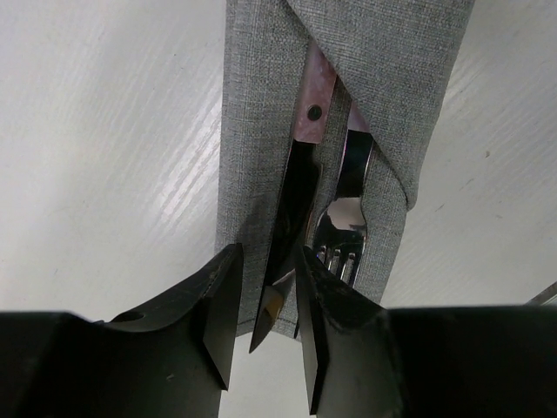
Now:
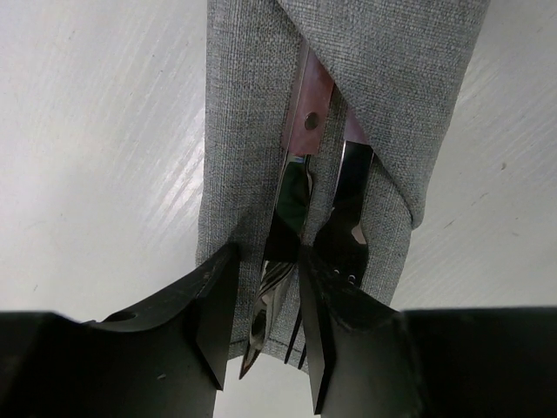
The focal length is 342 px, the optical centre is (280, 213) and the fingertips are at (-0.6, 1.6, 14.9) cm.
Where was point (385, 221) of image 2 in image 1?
[383, 203]
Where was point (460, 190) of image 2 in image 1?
[449, 176]
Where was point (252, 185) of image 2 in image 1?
[267, 172]
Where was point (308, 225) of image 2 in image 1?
[313, 210]
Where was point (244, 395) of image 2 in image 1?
[254, 371]
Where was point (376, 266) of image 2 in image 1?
[375, 245]
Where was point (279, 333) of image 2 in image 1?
[286, 312]
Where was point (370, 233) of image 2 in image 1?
[369, 214]
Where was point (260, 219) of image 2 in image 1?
[272, 208]
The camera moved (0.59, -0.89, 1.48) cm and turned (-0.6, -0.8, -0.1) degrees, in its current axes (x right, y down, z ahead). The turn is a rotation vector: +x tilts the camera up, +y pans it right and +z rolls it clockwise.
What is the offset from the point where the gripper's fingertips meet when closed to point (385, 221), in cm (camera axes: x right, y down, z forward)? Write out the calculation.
Same point in image 1: (383, 203)
Lens distortion: small
Corrected for the turn = (383, 203) rotated by (0.6, 0.8, 0.1) degrees = (388, 200)
Parallax in y = 200 - 221 = -21 px
Pixels from centre = 200 - 213 = -13 px
Depth = (focal length × move down - pixels from centre × move ahead) / parallax = (342 × (-0.89) - (-13) × 1.48) / (-21) = (-304.38 - (-19.24)) / (-21) = -285.14 / (-21) = 13.6 cm
Right of the camera = (x - centre x) × depth / focal length = (385 - 280) × 13.6 / 342 = 4.2 cm
Down from the camera = (y - centre y) × depth / focal length = (221 - 213) × 13.6 / 342 = 0.3 cm
Offset = (right, down, depth) - fingertips = (4.2, 0.3, 13.6) - (-0.6, 1.6, 14.9) = (4.8, -1.3, -1.3) cm
Would the fingertips close on that exact spot? no
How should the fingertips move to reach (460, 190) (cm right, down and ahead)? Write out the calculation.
Same point in image 1: (449, 176)
Lens distortion: small
Corrected for the turn = (449, 176) rotated by (0.6, 0.8, 0.1) degrees = (455, 172)
Parallax in y = 172 - 190 = -18 px
Pixels from centre = 172 - 213 = -41 px
Depth = (focal length × move down - pixels from centre × move ahead) / parallax = (342 × (-0.89) - (-41) × 1.48) / (-18) = (-304.38 - (-60.68)) / (-18) = -243.7 / (-18) = 13.5 cm
Right of the camera = (x - centre x) × depth / focal length = (460 - 280) × 13.5 / 342 = 7.1 cm
Down from the camera = (y - centre y) × depth / focal length = (190 - 213) × 13.5 / 342 = -0.9 cm
Offset = (right, down, depth) - fingertips = (7.1, -0.9, 13.5) - (-0.6, 1.6, 14.9) = (7.7, -2.5, -1.4) cm
Would the fingertips close on that exact spot? no
